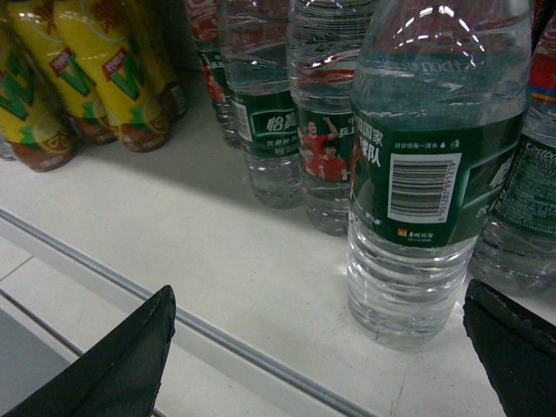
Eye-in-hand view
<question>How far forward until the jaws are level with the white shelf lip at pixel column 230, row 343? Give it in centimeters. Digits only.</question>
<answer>8.9</answer>
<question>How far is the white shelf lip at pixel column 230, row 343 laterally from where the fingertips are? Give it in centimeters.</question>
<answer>4.8 to the left</answer>
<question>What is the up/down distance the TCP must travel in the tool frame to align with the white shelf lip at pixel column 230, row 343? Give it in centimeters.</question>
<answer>12.8 down</answer>
